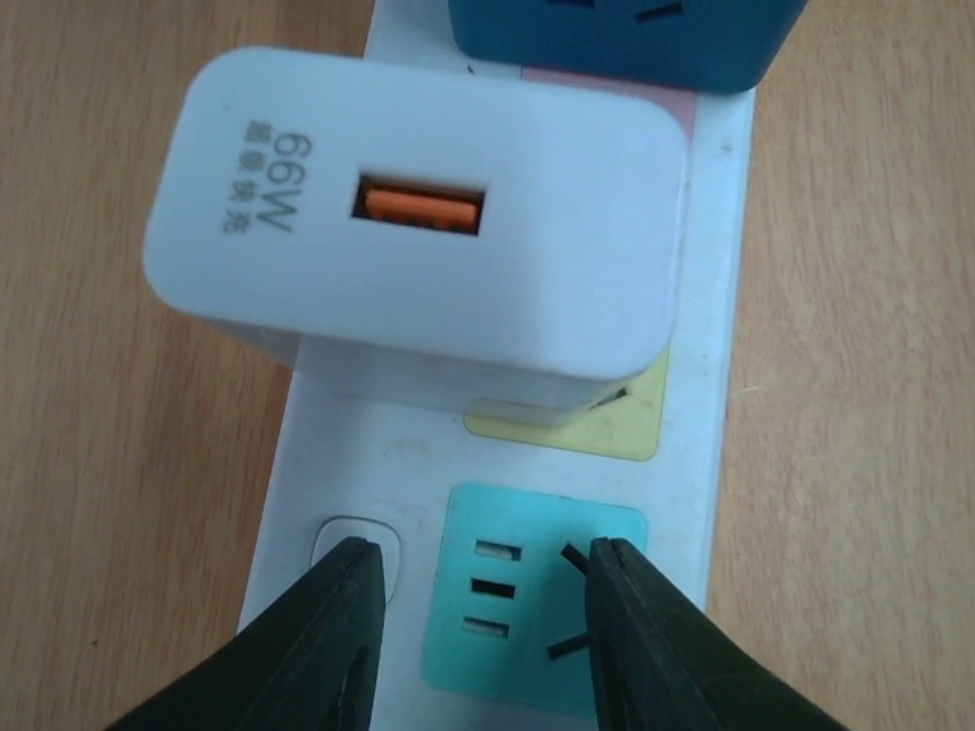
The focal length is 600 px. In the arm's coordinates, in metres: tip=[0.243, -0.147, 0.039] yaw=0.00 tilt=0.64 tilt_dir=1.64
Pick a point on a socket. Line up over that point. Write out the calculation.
Socket: pixel (509, 600)
Where the gripper would land: (488, 567)
Gap right in the picture ≈ 0.004 m
Gap up in the picture ≈ -0.006 m
Picture right, in the arm's axes = (cos(yaw), sin(yaw)) = (cos(0.00), sin(0.00)) = (1.000, 0.000)
Picture up, in the arm's axes = (-sin(yaw), cos(yaw)) = (0.000, 1.000)
Move = gap right × picture right + gap up × picture up = 0.004 × (1.000, 0.000) + (-0.006) × (0.000, 1.000) = (0.004, -0.006) m
Goal = tip + move = (0.243, -0.147) + (0.004, -0.006) = (0.247, -0.153) m
Distance to move = √(0.004² + (-0.006)²) = 0.007 m
Lined up to begin with (within 0.02 m)? 0.007 < 0.02, so yes
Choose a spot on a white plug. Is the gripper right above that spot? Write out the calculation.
White plug: pixel (437, 239)
Where the gripper would land: (488, 567)
Gap right in the picture ≈ -0.002 m
Gap up in the picture ≈ 0.036 m
Picture right, in the arm's axes = (cos(yaw), sin(yaw)) = (cos(0.00), sin(0.00)) = (1.000, 0.000)
Picture up, in the arm's axes = (-sin(yaw), cos(yaw)) = (0.000, 1.000)
Move = gap right × picture right + gap up × picture up = -0.002 × (1.000, 0.000) + 0.036 × (0.000, 1.000) = (-0.002, 0.036) m
Goal = tip + move = (0.243, -0.147) + (-0.002, 0.036) = (0.241, -0.111) m
Distance to move = √((-0.002)² + 0.036²) = 0.036 m
Lined up (within 0.02 m)? 0.036 ≥ 0.02, so no
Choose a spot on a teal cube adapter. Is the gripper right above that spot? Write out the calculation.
Teal cube adapter: pixel (716, 46)
Where the gripper would land: (488, 567)
Gap right in the picture ≈ 0.039 m
Gap up in the picture ≈ 0.085 m
Picture right, in the arm's axes = (cos(yaw), sin(yaw)) = (cos(0.00), sin(0.00)) = (1.000, 0.000)
Picture up, in the arm's axes = (-sin(yaw), cos(yaw)) = (0.000, 1.000)
Move = gap right × picture right + gap up × picture up = 0.039 × (1.000, 0.000) + 0.085 × (0.000, 1.000) = (0.039, 0.085) m
Goal = tip + move = (0.243, -0.147) + (0.039, 0.085) = (0.282, -0.062) m
Distance to move = √(0.039² + 0.085²) = 0.094 m
Lined up (within 0.02 m)? 0.094 ≥ 0.02, so no
